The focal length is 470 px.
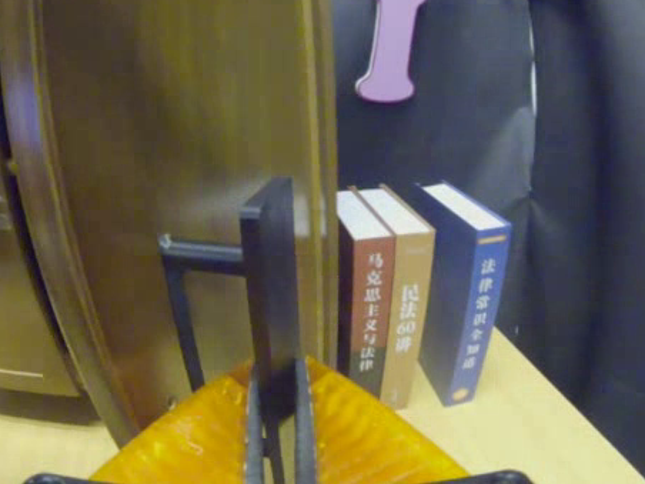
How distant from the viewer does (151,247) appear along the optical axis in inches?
5.83

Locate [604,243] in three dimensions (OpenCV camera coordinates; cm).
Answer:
(51.4, 2.0, 72.1)

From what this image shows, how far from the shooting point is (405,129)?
3.240 feet

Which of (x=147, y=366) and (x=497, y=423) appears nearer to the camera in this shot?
(x=147, y=366)

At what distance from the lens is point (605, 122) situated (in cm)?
65.0

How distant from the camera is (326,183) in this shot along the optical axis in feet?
1.227

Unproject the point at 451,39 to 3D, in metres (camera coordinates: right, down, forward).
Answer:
(0.302, -0.499, 0.900)

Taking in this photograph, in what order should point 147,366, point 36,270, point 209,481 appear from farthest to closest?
point 36,270
point 147,366
point 209,481

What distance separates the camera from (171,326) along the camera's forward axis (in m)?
0.161

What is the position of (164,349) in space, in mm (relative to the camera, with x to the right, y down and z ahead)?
(-57, 46, 158)

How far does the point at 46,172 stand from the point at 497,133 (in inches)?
41.17

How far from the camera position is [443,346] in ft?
1.722

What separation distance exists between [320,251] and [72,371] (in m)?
0.328

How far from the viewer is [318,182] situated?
37.1 cm

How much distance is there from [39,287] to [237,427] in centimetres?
37.5

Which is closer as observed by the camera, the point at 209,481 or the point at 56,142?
the point at 209,481

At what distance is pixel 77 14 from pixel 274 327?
0.110 meters

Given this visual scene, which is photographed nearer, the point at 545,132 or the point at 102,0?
the point at 102,0

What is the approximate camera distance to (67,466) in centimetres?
43.9

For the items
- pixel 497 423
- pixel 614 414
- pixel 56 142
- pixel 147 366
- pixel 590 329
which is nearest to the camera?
pixel 56 142

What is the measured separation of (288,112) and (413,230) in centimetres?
19.5

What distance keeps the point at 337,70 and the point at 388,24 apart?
163 mm

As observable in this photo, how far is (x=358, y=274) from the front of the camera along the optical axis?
437mm
